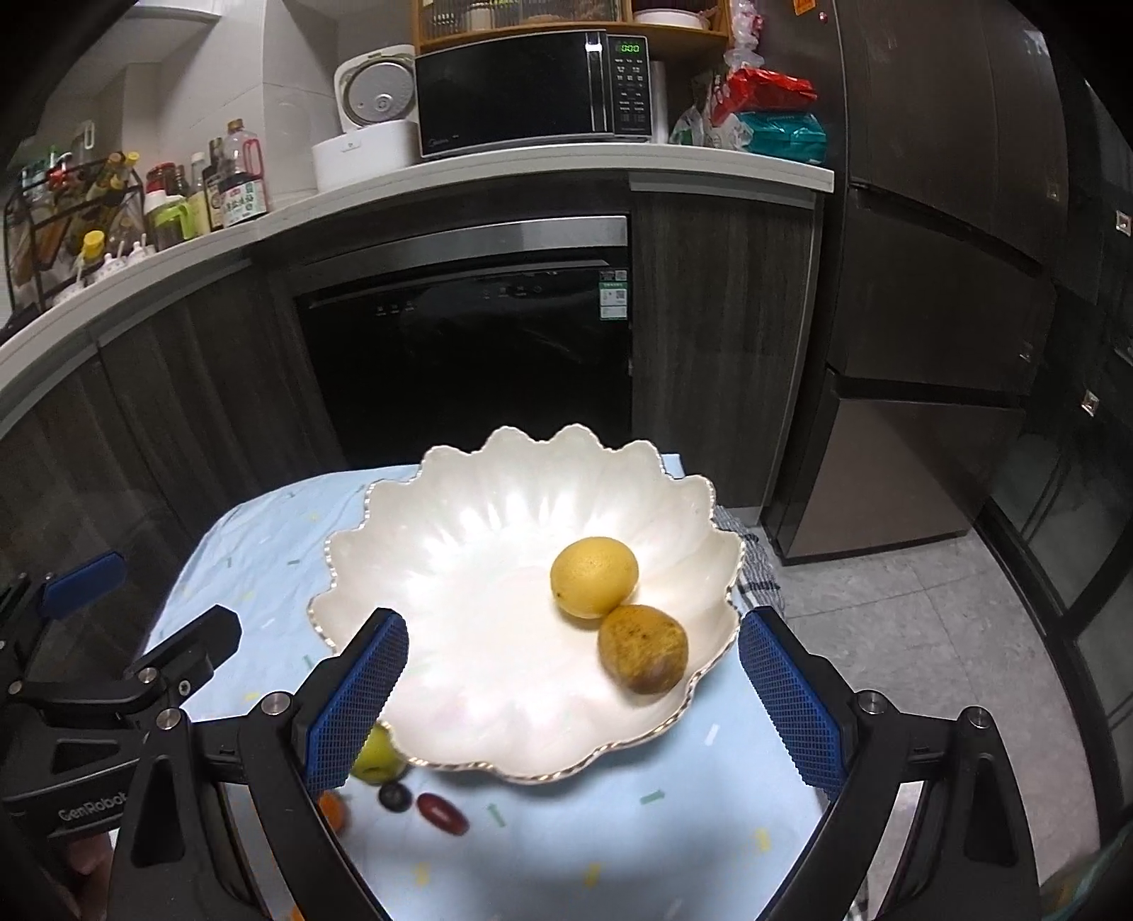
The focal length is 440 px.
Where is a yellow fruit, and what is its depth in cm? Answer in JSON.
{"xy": [595, 570], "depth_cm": 27.2}
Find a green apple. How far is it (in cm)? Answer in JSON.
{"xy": [379, 762], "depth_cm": 19.5}
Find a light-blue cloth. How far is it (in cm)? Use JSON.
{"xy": [694, 823], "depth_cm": 18.4}
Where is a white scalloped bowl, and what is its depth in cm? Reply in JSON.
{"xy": [505, 688], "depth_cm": 25.9}
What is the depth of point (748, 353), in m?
0.720
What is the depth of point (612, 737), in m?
0.203
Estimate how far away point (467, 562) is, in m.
0.348
